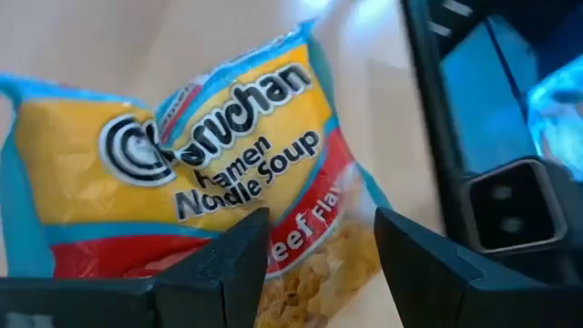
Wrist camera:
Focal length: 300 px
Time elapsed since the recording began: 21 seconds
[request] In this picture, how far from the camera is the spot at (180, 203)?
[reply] 101mm
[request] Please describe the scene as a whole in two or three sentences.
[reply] A brightly coloured packet of Maruchan ramen noodle soup, labelled as beef flavour, lies on a pale surface. The dark jaws of a gripper are visible at the bottom of the view. On the right are blurred black equipment and something bright blue.
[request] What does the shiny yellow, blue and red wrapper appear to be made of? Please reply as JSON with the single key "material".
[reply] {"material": "plastic film"}
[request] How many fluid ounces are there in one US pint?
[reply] There are 16 US fluid ounces in one US pint.
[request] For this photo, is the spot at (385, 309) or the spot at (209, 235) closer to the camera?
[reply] The spot at (209, 235)
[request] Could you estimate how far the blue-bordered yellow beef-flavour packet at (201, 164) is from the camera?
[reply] 105mm
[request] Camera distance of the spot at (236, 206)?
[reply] 107mm
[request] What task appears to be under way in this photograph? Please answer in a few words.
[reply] Grasping a packet of ramen noodles
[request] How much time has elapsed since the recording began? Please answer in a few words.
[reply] 21 seconds
